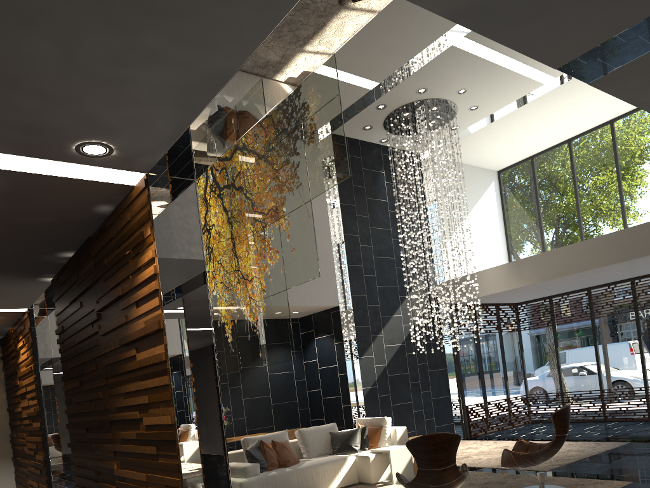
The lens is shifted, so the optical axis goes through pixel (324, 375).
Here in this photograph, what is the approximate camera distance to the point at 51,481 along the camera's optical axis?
6.69 m

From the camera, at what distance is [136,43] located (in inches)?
81.7

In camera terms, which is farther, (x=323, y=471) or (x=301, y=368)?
(x=301, y=368)

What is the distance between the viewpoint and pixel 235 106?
2610 millimetres

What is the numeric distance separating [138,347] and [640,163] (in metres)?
10.6

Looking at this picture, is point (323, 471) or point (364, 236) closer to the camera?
point (323, 471)

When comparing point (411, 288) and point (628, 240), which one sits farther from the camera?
point (411, 288)

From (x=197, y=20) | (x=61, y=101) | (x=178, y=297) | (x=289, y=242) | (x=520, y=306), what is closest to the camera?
(x=197, y=20)

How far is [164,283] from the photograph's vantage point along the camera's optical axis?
325cm

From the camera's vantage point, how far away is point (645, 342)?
417 inches

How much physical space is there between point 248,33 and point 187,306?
1605 mm

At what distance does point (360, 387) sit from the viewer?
977 cm

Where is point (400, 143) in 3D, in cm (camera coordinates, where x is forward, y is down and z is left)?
(971, -411, -133)

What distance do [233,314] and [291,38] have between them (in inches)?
123

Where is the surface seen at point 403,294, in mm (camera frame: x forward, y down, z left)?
(10621, -1572, -1521)

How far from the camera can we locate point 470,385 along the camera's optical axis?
1158 centimetres

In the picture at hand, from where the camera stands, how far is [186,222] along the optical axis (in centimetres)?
336

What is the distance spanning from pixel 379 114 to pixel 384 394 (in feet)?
16.0

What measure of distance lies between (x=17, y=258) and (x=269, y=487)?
3703 millimetres

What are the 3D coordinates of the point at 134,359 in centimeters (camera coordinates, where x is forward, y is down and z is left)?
(369, -11, 128)

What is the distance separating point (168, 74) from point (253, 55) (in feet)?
1.22

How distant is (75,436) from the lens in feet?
17.2

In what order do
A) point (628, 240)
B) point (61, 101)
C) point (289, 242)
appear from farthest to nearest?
1. point (628, 240)
2. point (289, 242)
3. point (61, 101)
